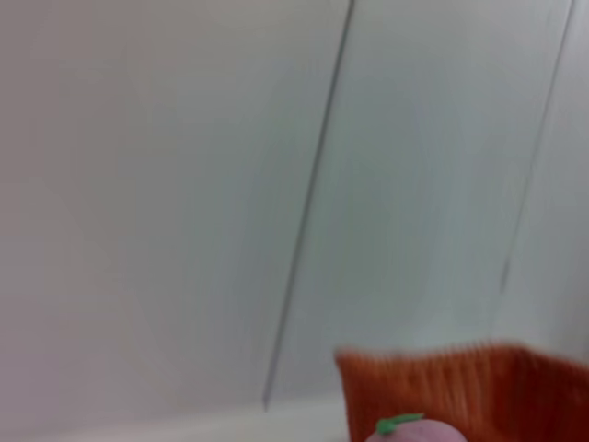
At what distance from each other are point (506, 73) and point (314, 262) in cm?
29.1

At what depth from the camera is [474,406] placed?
1.541ft

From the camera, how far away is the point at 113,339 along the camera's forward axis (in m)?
0.39

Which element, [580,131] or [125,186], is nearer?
[125,186]

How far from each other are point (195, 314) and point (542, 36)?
18.46 inches

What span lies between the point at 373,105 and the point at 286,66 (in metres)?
0.10

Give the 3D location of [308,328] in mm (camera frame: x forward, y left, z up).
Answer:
(505, -18, -95)

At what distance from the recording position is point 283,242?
0.46m

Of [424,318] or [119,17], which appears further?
[424,318]

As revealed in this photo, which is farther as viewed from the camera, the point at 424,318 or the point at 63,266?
the point at 424,318

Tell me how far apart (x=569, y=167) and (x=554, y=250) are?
4.32 inches

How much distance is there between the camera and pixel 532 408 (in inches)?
19.04

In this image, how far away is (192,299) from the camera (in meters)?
0.42

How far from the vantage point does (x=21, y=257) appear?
341 mm

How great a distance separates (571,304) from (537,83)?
1.153ft

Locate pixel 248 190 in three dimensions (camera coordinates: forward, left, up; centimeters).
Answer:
(42.8, 3.0, 2.6)

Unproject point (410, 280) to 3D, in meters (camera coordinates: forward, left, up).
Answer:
(0.575, -0.125, -0.058)

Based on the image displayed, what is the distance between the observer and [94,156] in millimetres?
352

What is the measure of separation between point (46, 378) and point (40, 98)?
0.584 feet

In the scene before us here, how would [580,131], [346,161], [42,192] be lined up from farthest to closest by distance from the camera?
1. [580,131]
2. [346,161]
3. [42,192]

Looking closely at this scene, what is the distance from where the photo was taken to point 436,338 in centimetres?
62.7

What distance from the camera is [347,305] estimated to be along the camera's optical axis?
0.53 meters

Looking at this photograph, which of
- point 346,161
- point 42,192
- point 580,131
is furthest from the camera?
point 580,131
